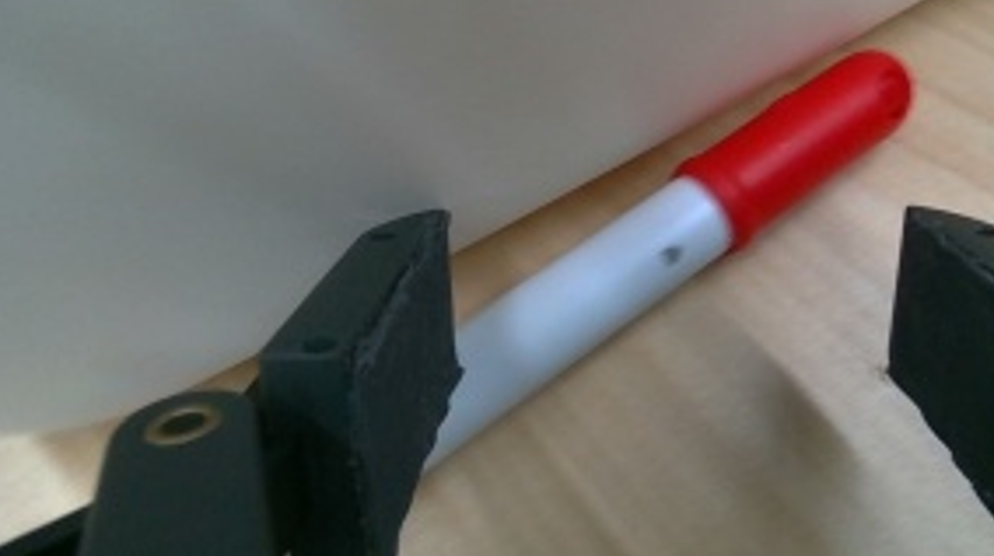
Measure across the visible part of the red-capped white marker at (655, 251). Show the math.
Real size ≈ 1.3 cm
Edge pixels: (630, 214), (678, 283)
Size in pixels = sqrt((678 - 630)^2 + (283 - 214)^2) = 84 px
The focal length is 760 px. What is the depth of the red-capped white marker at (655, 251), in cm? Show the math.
Depth = focal length * real size / size in pixels = 760 * 1.3 / 84 = 11.8 cm
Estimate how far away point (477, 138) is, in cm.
9.6
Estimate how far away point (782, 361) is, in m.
0.122
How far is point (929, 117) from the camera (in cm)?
14.5
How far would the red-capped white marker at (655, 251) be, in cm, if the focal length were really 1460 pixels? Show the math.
Depth = focal length * real size / size in pixels = 1460 * 1.3 / 84 = 22.6 cm
